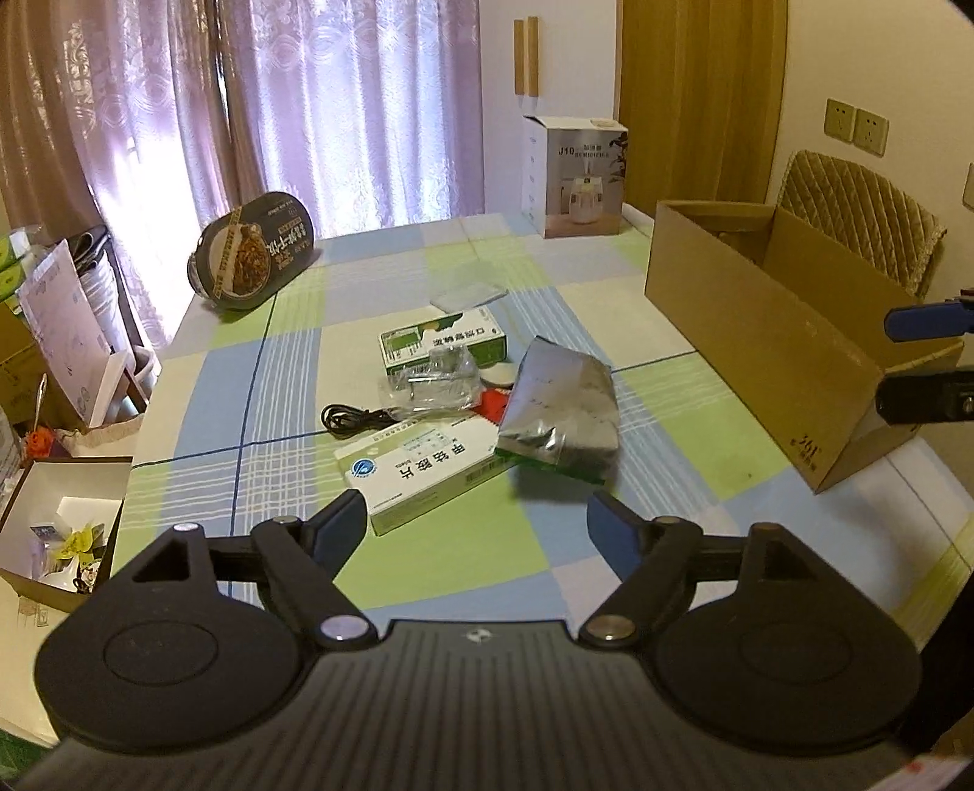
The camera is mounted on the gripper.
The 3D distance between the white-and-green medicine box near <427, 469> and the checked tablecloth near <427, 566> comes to 0.069 m.
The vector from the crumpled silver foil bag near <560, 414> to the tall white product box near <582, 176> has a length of 0.466 m.
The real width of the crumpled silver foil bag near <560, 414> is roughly 0.082 m.
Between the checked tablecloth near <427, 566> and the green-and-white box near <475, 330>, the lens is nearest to the checked tablecloth.
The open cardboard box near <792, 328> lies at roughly 0.305 m from the camera.
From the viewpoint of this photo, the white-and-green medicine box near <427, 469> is 0.317 m away.
